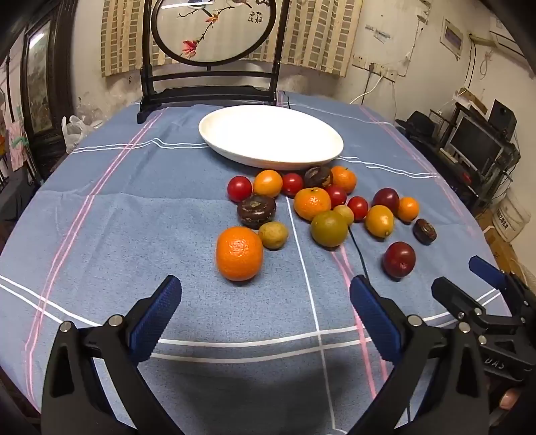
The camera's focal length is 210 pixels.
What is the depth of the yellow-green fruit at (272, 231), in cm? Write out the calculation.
True span ≈ 2.7 cm
Endpoints: (267, 222), (280, 247)
Span in pixels = √((280 − 267)² + (247 − 222)²) = 28 px
Distance = focal length × true span / span in pixels = 210 × 2.7 / 28 = 20.2 cm
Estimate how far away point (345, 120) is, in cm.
53.2
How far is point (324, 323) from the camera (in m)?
0.155
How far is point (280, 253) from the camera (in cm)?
20.3
